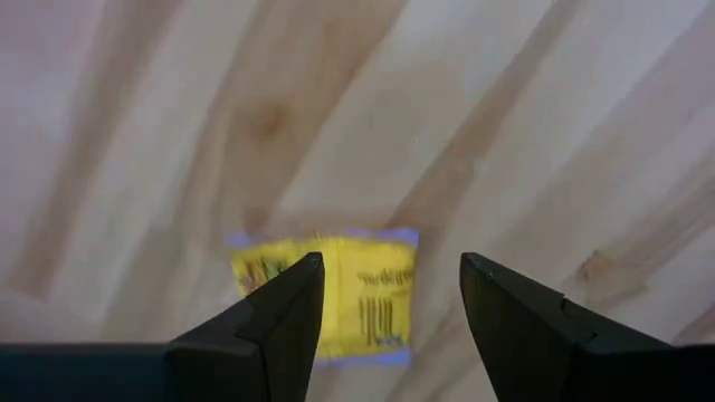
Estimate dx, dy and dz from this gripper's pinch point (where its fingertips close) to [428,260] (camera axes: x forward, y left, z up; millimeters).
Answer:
(65, -22, -8)

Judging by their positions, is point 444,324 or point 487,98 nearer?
point 487,98

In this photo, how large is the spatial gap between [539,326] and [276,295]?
0.05 metres

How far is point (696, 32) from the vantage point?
0.438 ft

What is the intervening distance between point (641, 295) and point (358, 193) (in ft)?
0.52

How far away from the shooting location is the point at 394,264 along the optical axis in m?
0.15

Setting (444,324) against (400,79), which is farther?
(444,324)

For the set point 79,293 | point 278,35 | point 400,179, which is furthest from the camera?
point 79,293

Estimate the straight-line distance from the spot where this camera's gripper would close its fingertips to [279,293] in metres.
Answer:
0.04

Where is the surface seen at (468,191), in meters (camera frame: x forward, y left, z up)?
(0.160, -0.048, 0.006)

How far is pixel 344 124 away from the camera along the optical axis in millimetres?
146

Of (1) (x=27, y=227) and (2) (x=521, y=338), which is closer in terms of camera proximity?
(2) (x=521, y=338)

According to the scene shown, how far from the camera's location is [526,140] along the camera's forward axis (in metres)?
0.15

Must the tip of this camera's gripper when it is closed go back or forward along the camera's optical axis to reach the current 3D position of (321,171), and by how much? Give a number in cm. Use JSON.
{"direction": "forward", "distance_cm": 4.5}

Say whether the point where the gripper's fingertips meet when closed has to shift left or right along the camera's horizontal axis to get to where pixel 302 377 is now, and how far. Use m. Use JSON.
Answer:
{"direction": "left", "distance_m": 0.023}

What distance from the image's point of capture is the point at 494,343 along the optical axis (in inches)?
3.32

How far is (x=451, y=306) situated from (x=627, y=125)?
4.44 inches

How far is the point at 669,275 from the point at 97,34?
0.903ft

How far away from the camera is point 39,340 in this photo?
19.1cm

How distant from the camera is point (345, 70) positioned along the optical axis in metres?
0.14

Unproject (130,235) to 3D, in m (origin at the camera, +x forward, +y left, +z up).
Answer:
(0.166, 0.107, -0.014)

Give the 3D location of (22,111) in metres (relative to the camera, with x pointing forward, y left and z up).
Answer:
(0.142, 0.134, 0.037)

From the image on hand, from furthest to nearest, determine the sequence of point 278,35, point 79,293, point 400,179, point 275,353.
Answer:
point 79,293, point 400,179, point 278,35, point 275,353

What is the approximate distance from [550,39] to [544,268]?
4.13 inches

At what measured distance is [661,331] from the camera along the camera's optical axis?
19.4 cm

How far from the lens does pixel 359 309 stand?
16.2 cm

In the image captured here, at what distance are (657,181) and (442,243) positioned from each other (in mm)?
98
